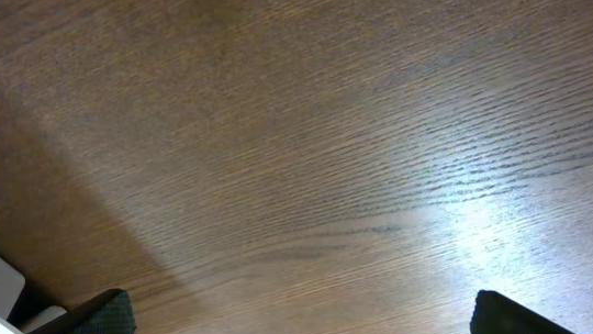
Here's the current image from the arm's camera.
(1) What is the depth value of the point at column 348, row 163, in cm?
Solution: 19.8
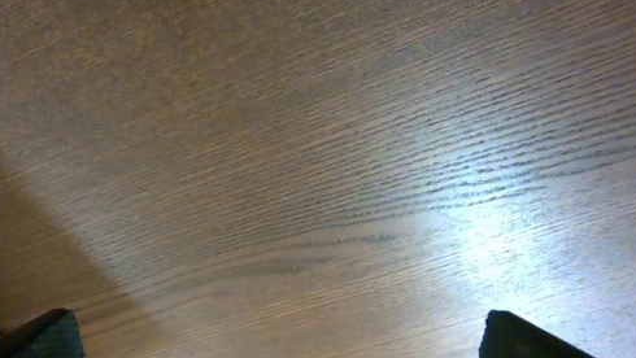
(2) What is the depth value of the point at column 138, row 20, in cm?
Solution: 16.1
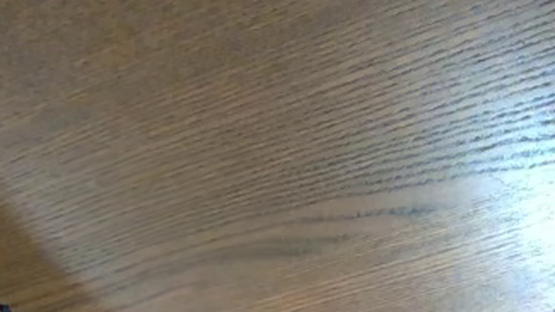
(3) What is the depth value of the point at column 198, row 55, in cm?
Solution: 18.6
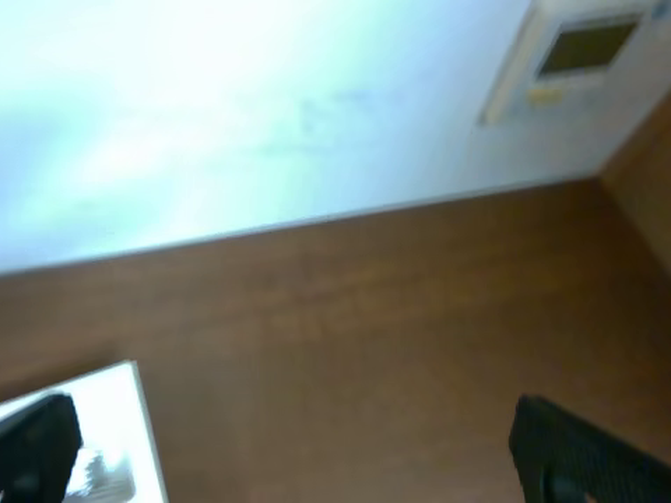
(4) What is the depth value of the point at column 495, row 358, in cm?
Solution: 50.1
